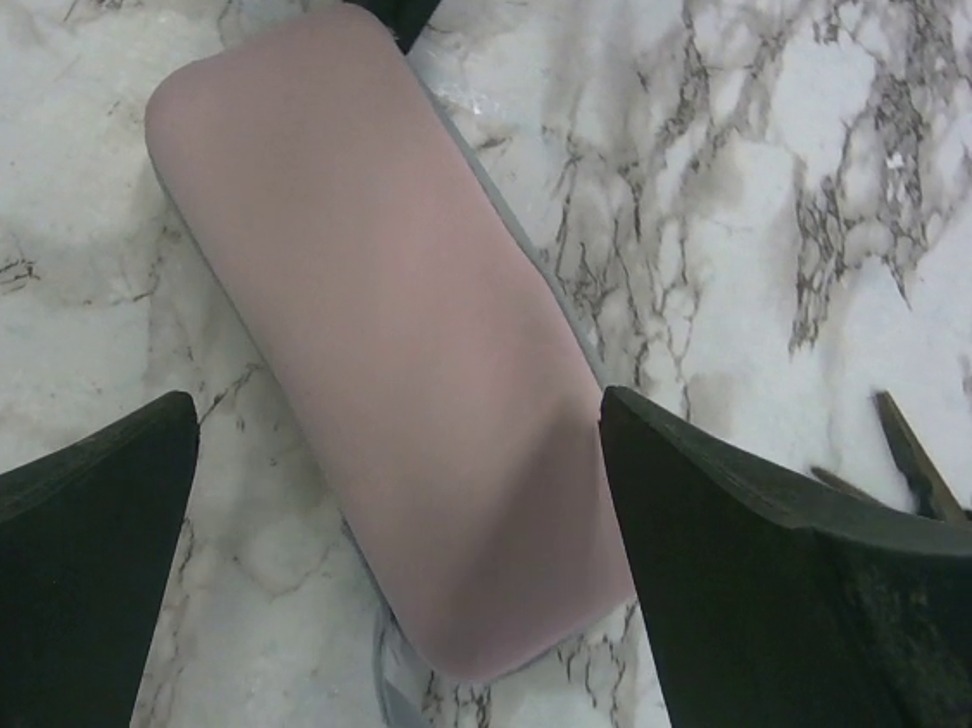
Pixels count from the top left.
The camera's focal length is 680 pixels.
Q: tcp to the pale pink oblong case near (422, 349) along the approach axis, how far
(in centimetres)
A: 1.5
